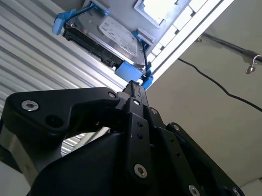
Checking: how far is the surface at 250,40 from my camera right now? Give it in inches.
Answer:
43.2 inches
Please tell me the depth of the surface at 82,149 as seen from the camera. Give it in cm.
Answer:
7.2 centimetres
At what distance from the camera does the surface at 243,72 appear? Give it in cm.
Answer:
122.5 centimetres
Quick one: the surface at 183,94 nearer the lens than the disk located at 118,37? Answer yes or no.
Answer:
no
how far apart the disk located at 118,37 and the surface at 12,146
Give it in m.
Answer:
0.179 metres
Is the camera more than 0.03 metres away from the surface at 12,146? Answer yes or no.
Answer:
yes
